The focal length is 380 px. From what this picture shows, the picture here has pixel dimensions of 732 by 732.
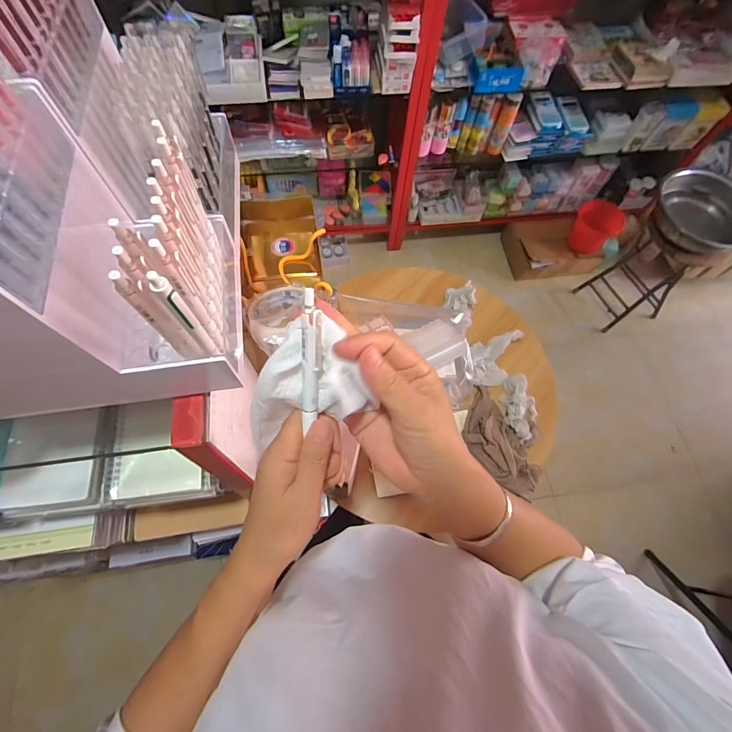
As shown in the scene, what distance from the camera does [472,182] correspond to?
151.9 centimetres

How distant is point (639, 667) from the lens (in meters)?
0.22

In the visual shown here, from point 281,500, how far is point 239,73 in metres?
1.23

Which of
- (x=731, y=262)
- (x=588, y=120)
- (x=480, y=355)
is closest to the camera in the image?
(x=480, y=355)

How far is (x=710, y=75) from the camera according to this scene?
1.14 m

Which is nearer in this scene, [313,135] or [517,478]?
[517,478]

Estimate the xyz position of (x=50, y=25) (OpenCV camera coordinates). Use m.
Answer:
(-0.227, -0.245, 0.274)

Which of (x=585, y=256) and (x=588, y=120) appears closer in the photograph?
(x=588, y=120)

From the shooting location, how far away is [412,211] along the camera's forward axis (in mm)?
1552

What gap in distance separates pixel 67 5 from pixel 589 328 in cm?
173.4

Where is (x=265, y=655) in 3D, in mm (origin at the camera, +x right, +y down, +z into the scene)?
(-68, 196, 256)

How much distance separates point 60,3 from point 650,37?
1.64 m

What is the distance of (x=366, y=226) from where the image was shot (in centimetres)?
161.8

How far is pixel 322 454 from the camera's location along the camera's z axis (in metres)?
0.27

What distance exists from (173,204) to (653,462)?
5.706 ft

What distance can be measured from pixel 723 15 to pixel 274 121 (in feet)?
4.62

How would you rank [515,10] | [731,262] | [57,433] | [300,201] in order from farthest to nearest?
[731,262], [515,10], [300,201], [57,433]

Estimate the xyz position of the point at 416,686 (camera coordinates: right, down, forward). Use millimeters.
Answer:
(28, 180, 213)

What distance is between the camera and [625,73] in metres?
1.16

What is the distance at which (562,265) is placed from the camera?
159.0 centimetres

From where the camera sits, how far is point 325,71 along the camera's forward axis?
1.06 meters

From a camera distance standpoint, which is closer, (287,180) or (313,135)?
(313,135)

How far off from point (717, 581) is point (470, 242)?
1545 millimetres
